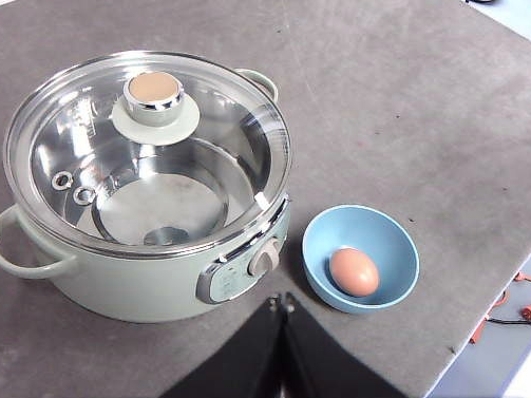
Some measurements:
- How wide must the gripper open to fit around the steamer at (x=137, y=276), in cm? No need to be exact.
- roughly 24 cm
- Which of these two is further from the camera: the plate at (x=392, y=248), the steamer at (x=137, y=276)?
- The plate is the more distant one.
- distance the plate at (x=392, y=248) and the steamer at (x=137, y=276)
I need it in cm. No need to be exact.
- My estimate is 27 cm.
